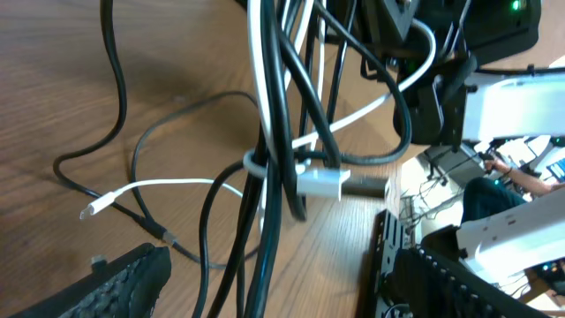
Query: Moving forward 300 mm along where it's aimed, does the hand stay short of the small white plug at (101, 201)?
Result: No.
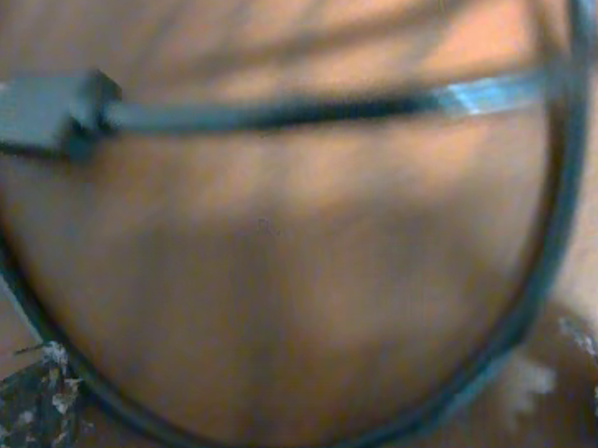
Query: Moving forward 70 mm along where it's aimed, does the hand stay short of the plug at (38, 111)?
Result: No.
